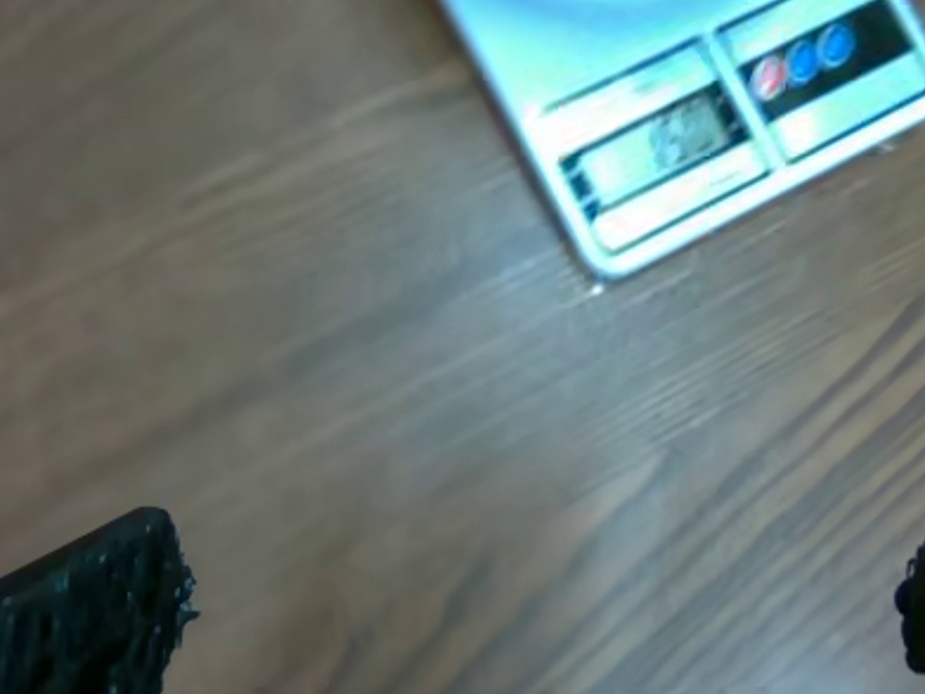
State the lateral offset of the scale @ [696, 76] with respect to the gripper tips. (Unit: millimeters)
right 48 millimetres
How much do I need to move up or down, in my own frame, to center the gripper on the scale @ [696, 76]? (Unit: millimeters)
up 18 millimetres
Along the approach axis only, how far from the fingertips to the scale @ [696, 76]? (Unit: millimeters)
205 millimetres
